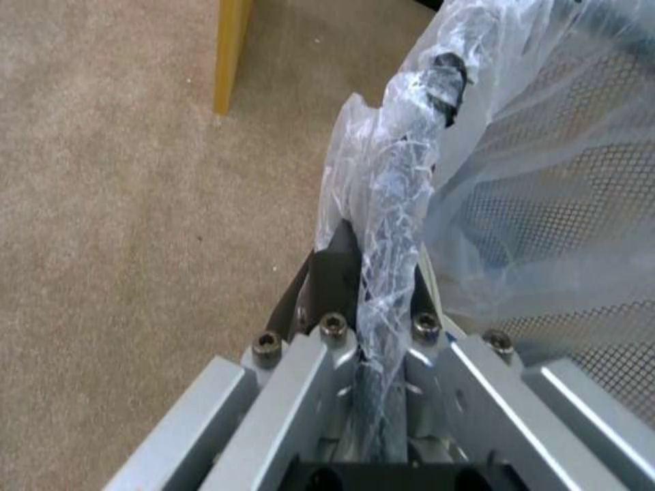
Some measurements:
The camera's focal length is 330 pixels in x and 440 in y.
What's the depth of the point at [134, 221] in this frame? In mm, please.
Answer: 465
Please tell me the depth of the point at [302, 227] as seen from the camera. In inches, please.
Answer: 21.6
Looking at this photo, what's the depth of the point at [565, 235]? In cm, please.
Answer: 20.4
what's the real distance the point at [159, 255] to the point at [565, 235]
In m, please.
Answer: 0.455
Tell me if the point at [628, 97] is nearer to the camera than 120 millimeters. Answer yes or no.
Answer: no
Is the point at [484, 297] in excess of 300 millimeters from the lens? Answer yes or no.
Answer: no
